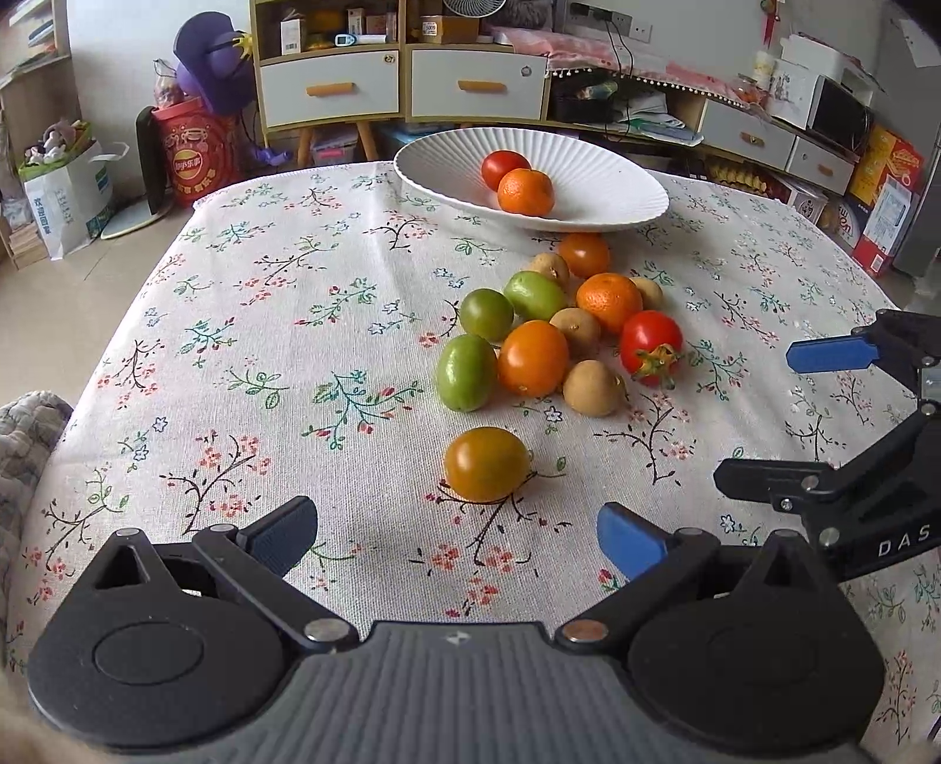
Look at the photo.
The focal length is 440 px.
In a nearest-first ordering of the yellow-orange tomato at x=486, y=465 and the mandarin at x=525, y=191 by distance from the camera, would placing the mandarin at x=525, y=191 first be correct or wrong?
wrong
Which side should I shove the white ribbed plate at x=612, y=194 from, left or right, so it slides out of the frame across the closer side edge?
left
If a printer prints this photo starting from its bottom edge, which of the red tomato at x=503, y=168 or the orange tomato at x=533, y=359 gets printed first?
the orange tomato
